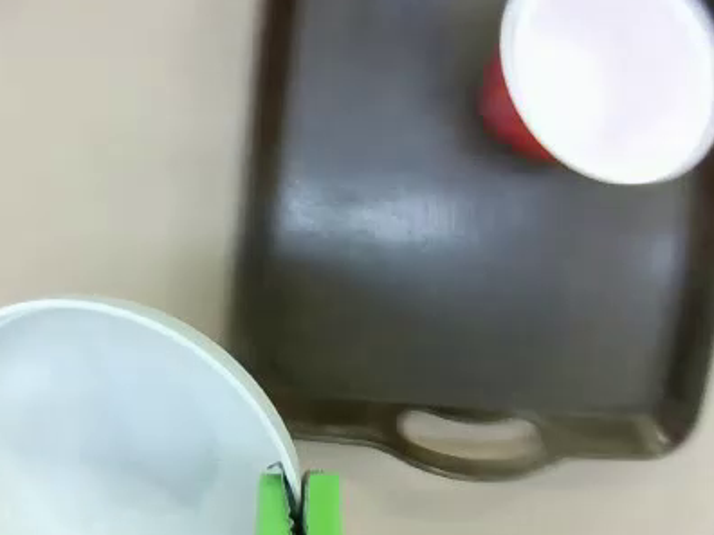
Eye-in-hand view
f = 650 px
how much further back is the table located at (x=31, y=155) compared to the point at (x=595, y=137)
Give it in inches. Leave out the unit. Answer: 3.7
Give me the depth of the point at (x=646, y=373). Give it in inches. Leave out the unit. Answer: 14.9
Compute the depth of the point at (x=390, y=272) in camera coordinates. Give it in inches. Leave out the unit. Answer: 14.1
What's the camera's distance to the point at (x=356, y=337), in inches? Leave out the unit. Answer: 14.2
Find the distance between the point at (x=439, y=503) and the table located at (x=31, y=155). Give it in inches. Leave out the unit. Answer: 12.5
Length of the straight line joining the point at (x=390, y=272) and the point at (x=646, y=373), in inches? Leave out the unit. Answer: 6.9
